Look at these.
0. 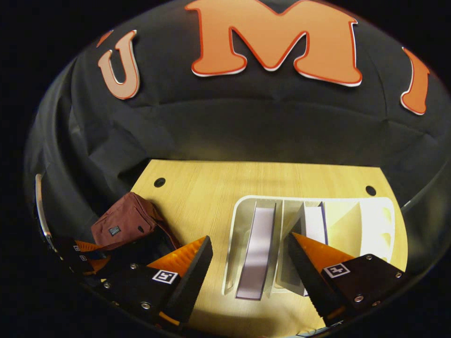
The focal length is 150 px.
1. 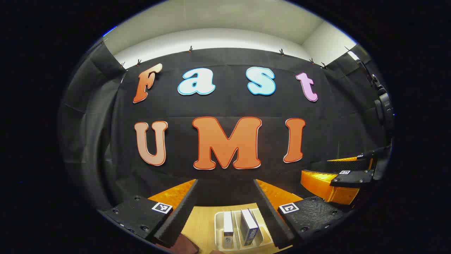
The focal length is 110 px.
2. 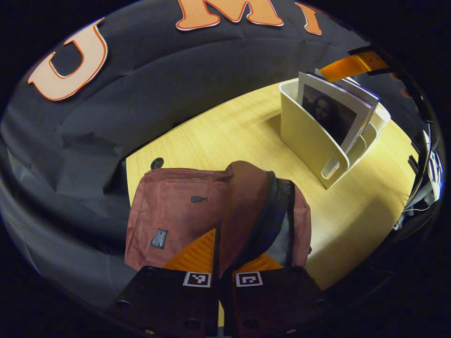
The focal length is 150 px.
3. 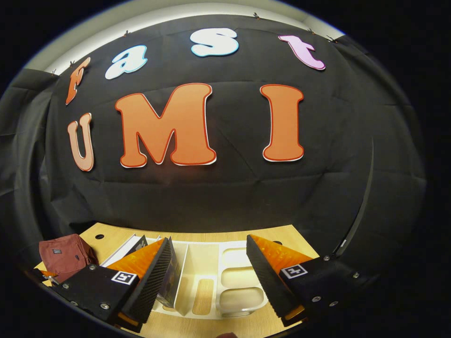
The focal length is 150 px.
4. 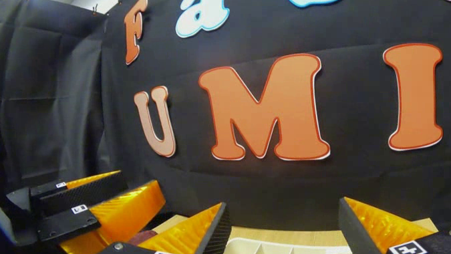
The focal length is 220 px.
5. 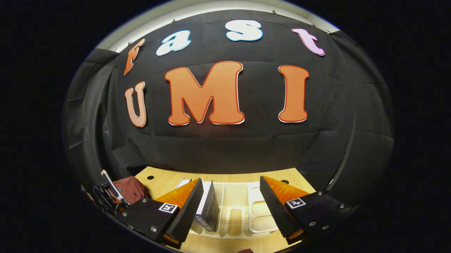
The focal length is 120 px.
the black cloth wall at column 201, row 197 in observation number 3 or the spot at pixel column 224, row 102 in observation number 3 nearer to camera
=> The spot at pixel column 224, row 102 in observation number 3, by the look of it.
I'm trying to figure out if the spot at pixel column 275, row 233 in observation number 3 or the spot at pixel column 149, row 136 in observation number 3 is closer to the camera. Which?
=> Looks like the spot at pixel column 149, row 136 in observation number 3.
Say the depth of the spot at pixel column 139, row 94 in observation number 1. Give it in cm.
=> Around 59.4 cm.
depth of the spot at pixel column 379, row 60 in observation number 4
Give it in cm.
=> It's about 36.9 cm away.
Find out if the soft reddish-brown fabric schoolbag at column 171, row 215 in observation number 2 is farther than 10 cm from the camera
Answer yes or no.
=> Yes.
